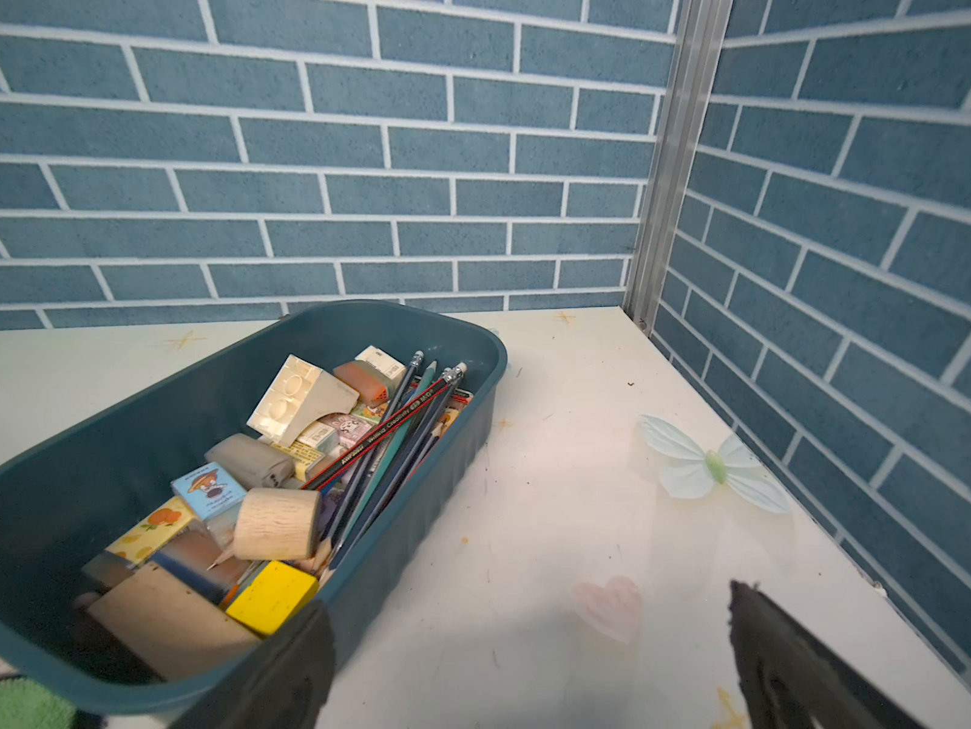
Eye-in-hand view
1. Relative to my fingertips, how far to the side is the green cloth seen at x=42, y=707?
left: 194mm
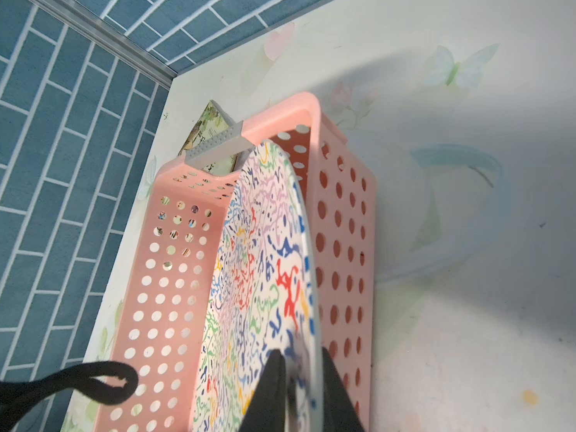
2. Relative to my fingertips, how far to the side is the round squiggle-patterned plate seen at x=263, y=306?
left: 14mm
